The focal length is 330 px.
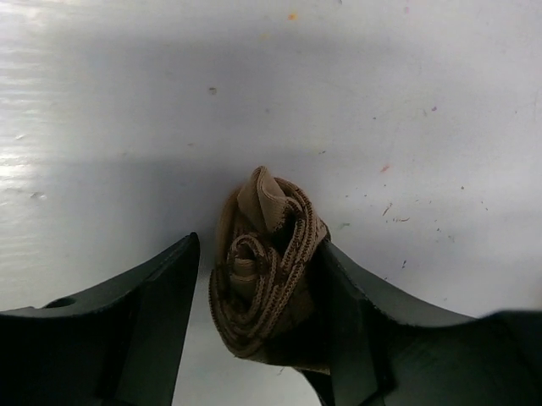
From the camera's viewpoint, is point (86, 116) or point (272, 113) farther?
point (272, 113)

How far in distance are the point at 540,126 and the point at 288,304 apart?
224 millimetres

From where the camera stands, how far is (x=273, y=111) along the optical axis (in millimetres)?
144

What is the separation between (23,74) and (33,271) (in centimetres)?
7.4

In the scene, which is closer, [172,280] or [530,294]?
[172,280]

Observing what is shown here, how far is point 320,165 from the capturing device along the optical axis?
165 mm

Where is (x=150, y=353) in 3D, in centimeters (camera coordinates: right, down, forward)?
(-3.3, 4.1, 9.1)

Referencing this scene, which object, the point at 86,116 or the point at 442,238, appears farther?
the point at 442,238

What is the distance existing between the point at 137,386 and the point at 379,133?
15.2 cm

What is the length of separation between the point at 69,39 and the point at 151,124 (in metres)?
0.04

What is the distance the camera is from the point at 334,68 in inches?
5.79

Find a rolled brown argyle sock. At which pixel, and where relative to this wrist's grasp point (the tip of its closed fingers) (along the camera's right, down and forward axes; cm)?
[267,262], offset (0.5, 0.4, -2.4)

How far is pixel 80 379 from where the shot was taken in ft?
0.20

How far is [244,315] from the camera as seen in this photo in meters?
0.13

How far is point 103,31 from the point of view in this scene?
109 millimetres

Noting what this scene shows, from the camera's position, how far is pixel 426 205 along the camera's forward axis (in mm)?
210

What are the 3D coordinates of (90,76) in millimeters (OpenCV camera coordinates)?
(-61, -44, 112)

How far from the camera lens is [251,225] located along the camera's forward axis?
0.14m
